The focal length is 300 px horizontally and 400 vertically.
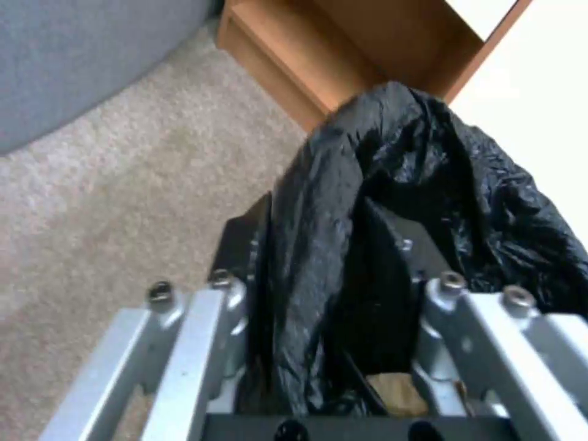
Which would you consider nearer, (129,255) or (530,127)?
(129,255)

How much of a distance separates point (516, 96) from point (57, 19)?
0.845 m

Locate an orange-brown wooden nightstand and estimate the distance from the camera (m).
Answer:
(367,42), 0.771 m

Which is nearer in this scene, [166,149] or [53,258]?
[53,258]

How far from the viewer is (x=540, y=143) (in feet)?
2.328

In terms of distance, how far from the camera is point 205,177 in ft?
1.462

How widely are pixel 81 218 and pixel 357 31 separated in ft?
2.289

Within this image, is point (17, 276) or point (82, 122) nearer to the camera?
point (17, 276)

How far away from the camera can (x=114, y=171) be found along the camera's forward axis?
1.242 feet

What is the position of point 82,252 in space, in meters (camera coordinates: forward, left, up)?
(0.319, 0.230, -0.026)

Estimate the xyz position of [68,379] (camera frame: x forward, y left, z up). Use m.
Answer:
(0.268, 0.206, -0.109)

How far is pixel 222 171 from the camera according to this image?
466 mm

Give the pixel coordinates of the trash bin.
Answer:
(429, 184)

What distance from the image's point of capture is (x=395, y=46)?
74.7cm

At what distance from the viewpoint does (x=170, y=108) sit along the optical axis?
1.547 feet

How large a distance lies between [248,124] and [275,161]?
73 millimetres

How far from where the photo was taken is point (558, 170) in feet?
2.402

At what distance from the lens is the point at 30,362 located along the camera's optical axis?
10.25 inches

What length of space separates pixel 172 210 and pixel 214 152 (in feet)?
0.374
